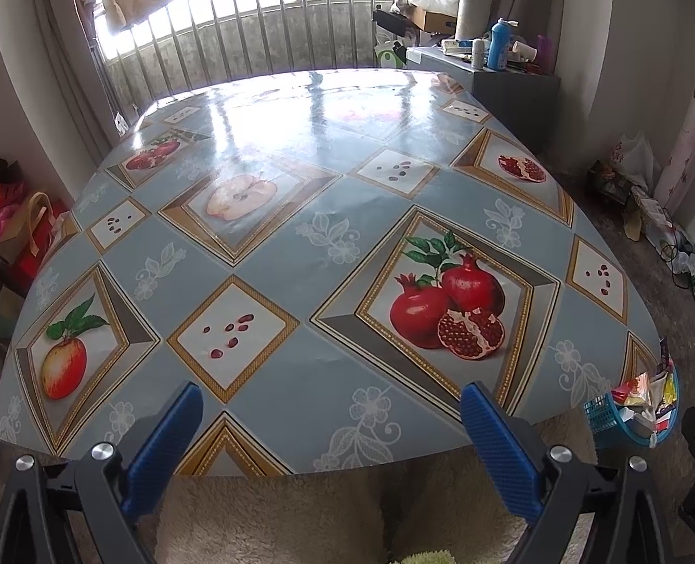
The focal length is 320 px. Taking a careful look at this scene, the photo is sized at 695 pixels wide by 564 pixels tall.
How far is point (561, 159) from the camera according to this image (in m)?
1.146

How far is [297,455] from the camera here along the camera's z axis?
0.147 metres

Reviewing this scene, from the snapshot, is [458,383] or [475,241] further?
[475,241]

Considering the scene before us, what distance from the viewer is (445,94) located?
42.8 cm

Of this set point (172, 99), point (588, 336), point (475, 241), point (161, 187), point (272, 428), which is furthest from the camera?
point (172, 99)

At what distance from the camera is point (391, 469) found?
0.164 m

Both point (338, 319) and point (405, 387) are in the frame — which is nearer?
point (405, 387)

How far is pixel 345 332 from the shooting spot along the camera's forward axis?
191 millimetres

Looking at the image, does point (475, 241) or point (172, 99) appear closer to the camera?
point (475, 241)

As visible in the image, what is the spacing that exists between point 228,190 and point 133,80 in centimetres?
240.6

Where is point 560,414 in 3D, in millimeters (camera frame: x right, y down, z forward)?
(133, 79, 153)

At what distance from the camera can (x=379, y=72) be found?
1.641ft

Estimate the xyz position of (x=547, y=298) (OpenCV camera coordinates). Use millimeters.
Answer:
(145, 10, 199)

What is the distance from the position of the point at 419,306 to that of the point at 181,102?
62.1 cm

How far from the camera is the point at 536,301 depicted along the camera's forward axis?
0.198 m

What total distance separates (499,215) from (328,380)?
19.9 cm

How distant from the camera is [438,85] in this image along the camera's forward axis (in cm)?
45.7

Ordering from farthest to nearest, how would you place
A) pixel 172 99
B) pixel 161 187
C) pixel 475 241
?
pixel 172 99, pixel 161 187, pixel 475 241

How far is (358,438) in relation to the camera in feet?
0.499

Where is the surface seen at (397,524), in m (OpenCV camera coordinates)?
(0.034, 0.148, 0.154)

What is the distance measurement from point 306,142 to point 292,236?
156mm

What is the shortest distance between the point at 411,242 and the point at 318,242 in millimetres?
69

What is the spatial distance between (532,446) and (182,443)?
0.347 ft
